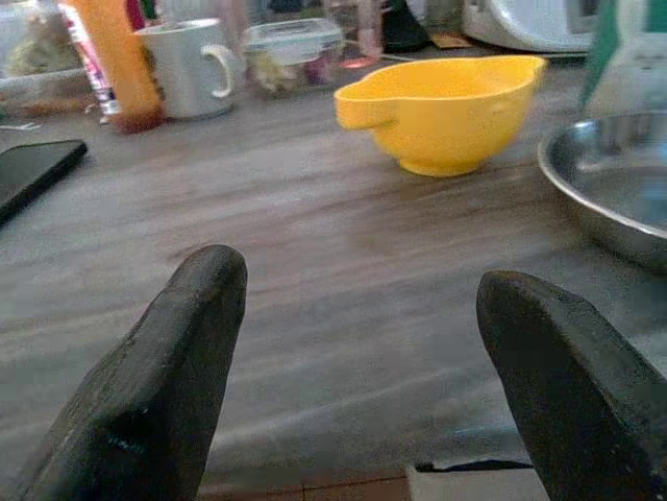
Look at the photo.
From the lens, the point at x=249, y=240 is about 0.220 m away.
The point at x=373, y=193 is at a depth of 0.251 m.
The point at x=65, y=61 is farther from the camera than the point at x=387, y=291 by 0.332 m.
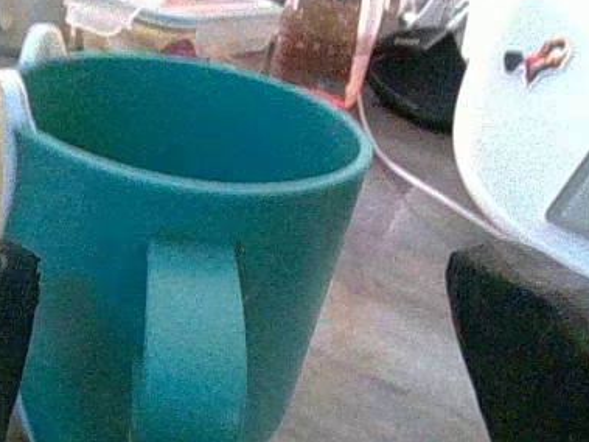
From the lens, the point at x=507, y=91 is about 0.317 m away.
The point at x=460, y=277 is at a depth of 0.099 m.
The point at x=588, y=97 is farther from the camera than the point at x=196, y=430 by 0.211 m.
